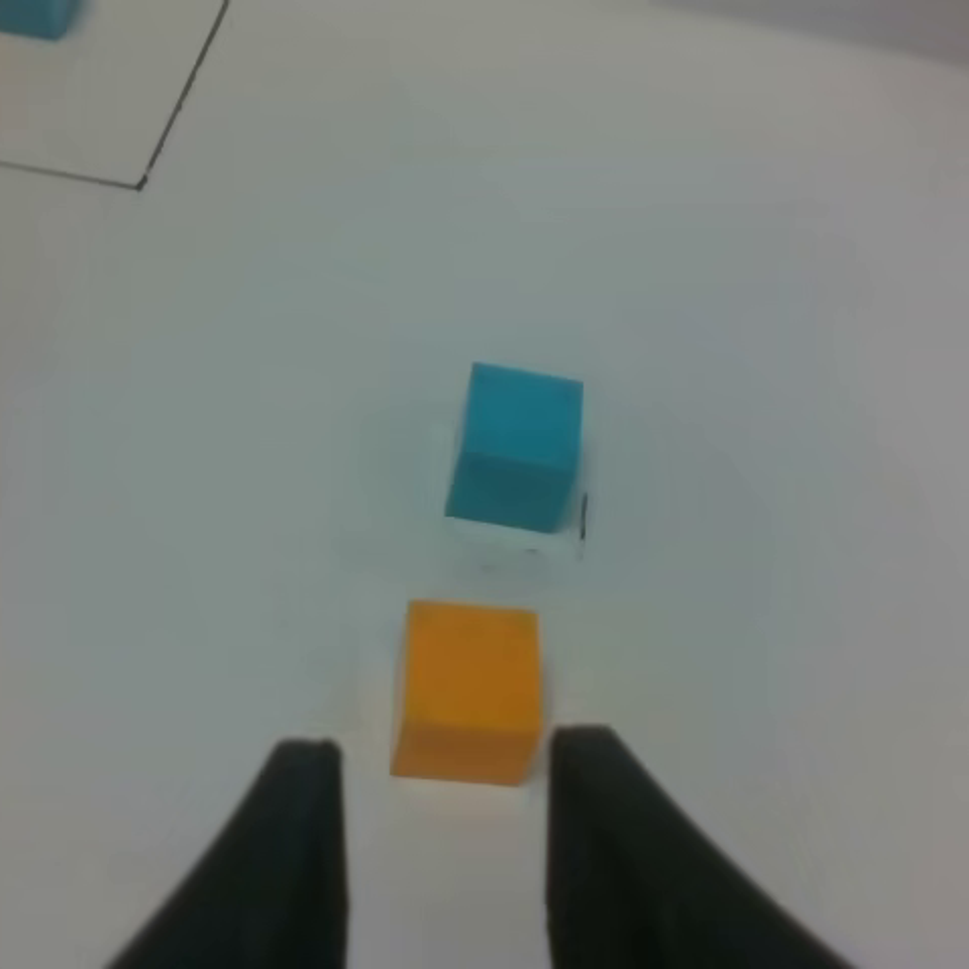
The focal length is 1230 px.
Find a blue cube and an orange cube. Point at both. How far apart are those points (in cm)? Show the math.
Blue cube: pixel (515, 451), depth ≈ 41.0 cm
Orange cube: pixel (469, 693), depth ≈ 35.0 cm
Offset in the image plane ≈ 7.3 cm
Depth offset = 41.0 − 35.0 = 6.0 cm
Straight-line distance = √(offset in the image plane² + depth offset²) = √(7.3² + 6.0²) = 9.4 cm
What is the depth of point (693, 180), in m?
0.584
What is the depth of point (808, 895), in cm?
36.8
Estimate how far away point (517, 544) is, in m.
0.437
